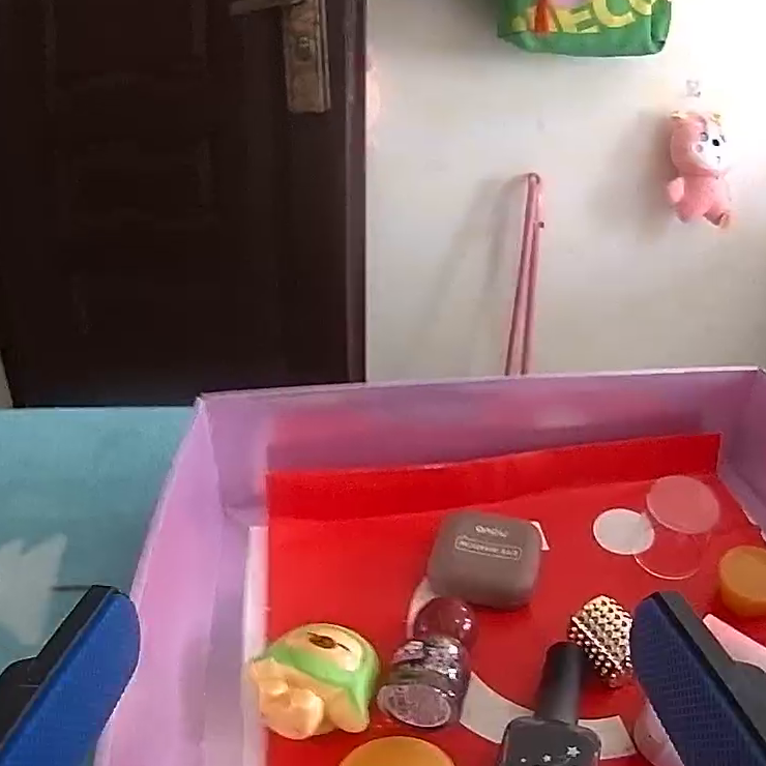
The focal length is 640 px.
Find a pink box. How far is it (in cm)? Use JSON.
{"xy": [170, 586], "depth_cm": 20.7}
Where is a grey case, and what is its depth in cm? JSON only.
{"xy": [488, 557], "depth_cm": 26.0}
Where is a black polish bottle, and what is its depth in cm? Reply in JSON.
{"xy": [548, 741], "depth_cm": 17.9}
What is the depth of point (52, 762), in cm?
7.1
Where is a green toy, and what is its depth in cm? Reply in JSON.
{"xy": [312, 679], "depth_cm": 19.3}
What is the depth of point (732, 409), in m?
0.32
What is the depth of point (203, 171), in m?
0.88
